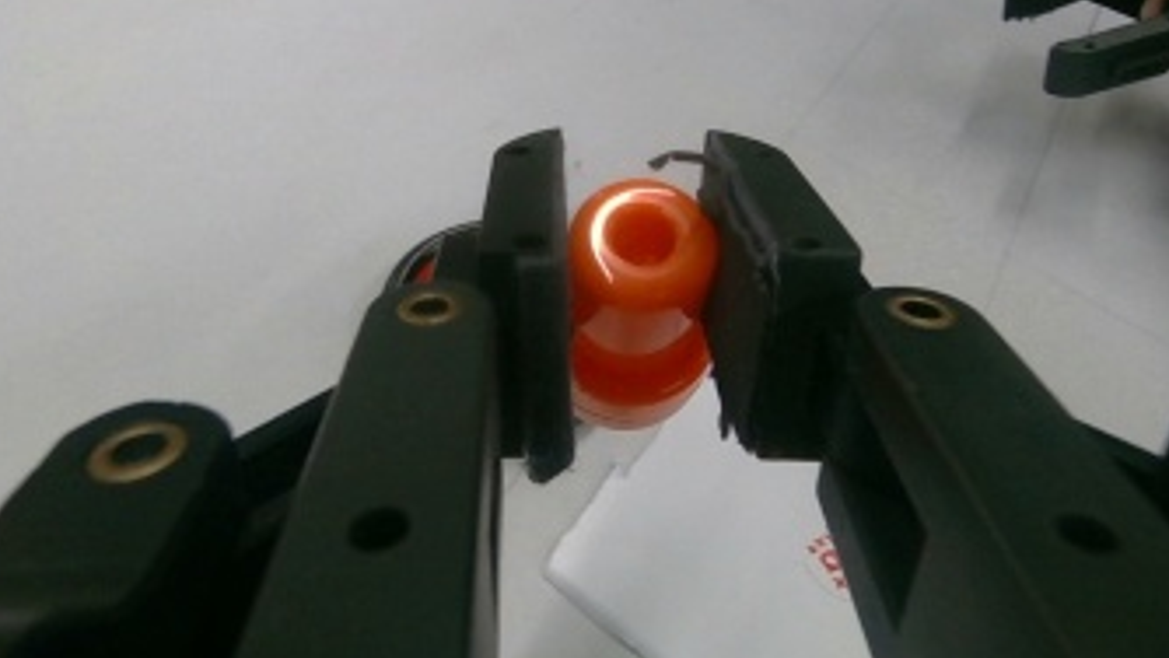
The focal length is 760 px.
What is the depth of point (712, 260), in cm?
10.2
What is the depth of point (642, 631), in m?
0.175
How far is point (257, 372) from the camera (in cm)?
19.8
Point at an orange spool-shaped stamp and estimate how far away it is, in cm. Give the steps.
Location: (645, 250)
Edges: (644, 180), (644, 425)
Size in the image = 425 - 180 = 245 px
Real size ≈ 3.5 cm
Distance = focal length · real size / size in the image = 760 · 3.5 / 245 = 10.9 cm
